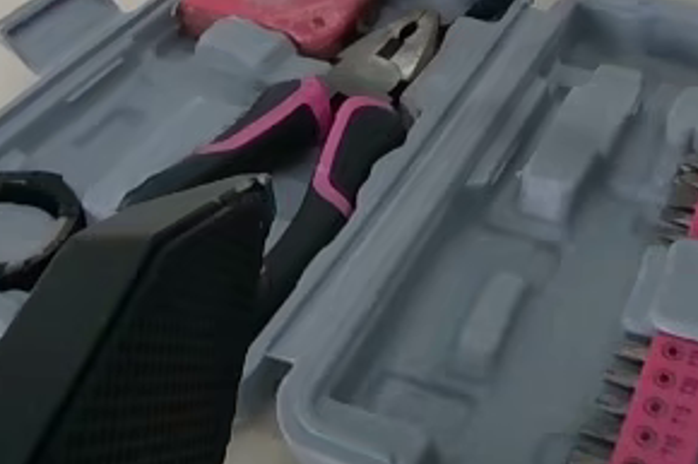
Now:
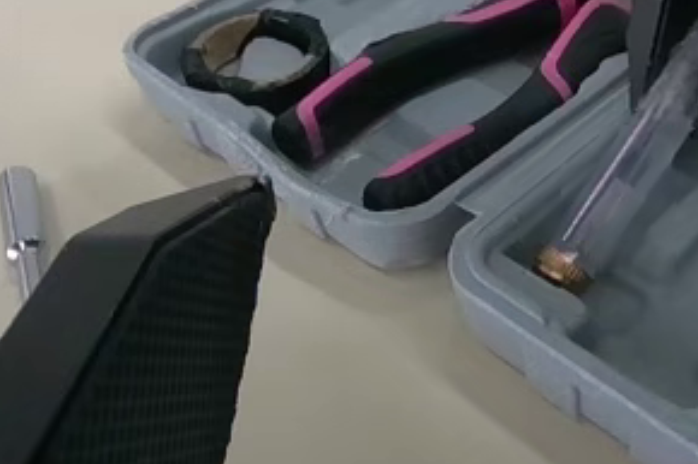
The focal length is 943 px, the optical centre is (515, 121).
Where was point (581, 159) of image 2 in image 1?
[380, 279]
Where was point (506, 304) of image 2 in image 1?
[348, 451]
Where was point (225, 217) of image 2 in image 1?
on the gripper
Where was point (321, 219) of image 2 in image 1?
hidden
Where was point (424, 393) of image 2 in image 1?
out of view
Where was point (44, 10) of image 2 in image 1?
out of view
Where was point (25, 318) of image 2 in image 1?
on the gripper
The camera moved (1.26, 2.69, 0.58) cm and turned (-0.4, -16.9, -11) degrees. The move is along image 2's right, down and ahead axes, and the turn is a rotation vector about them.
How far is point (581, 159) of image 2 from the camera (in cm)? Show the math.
Same point in image 1: (380, 279)
Lens distortion: small
With the camera's turn undone = (380, 279) rotated by (0.4, 16.9, 11) degrees = (631, 270)
Shift in y = 270 - 159 = 111 px
Pixels from centre = 270 - 121 = 149 px
Depth = (focal length * move down - pixels from centre * move ahead) / shift = (943 * 2.69 - 149 * 0.58) / 111 = (2536.67 - 86.42) / 111 = 2450.25 / 111 = 22.1 cm
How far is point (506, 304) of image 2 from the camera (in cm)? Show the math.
Same point in image 1: (348, 451)
Lens distortion: small
With the camera's turn undone = (348, 451) rotated by (0.4, 16.9, 11) degrees = (569, 427)
Shift in y = 427 - 304 = 123 px
Pixels from centre = 427 - 121 = 306 px
Depth = (focal length * move down - pixels from centre * move ahead) / shift = (943 * 2.69 - 306 * 0.58) / 123 = (2536.67 - 177.48) / 123 = 2359.19 / 123 = 19.2 cm
